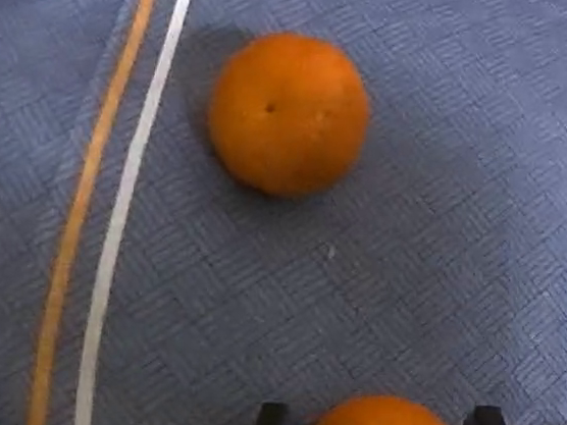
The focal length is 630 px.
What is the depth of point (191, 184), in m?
0.141
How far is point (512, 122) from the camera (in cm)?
18.2
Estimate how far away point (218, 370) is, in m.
0.131
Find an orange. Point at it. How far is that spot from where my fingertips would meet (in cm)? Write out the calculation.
Where the fingertips would meet: at (370, 418), depth ≈ 13.1 cm
Orange: at (291, 102), depth ≈ 12.7 cm
Ahead = object depth - fingertip depth = 12.7 - 13.1 = -0.4 cm
Right of the fingertips ≈ -1.7 cm
Down from the fingertips ≈ -6.7 cm
Straight-line distance = √(ahead² + right² + down²) = √((-0.4)² + (-1.7)² + (-6.7)²) = 6.9 cm
